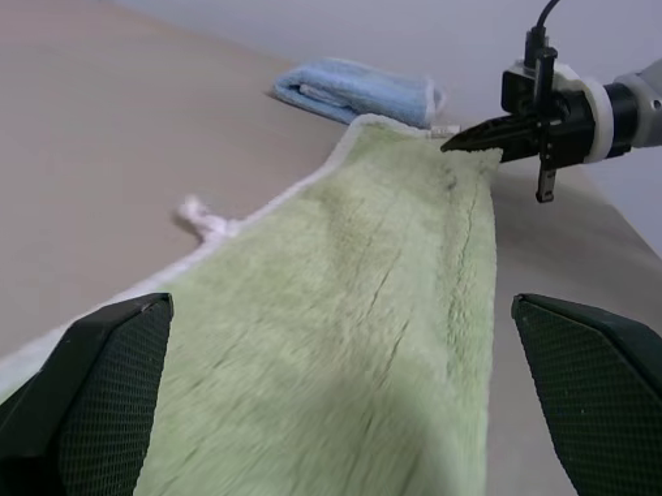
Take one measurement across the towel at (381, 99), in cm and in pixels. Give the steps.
True span ≈ 15.4 cm
Edge pixels: (280, 78), (439, 111)
Apparent span = √((439 − 280)² + (111 − 78)²) = 162 px
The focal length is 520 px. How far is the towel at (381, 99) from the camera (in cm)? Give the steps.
Distance = focal length × true span ÷ apparent span = 520 × 15.4 ÷ 162 = 49.4 cm
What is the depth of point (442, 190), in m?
0.340
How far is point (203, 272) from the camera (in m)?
0.196
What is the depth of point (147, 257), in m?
0.200
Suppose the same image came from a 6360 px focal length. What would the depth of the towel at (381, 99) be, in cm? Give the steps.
Distance = focal length × true span ÷ apparent span = 6360 × 15.4 ÷ 162 = 604.6 cm
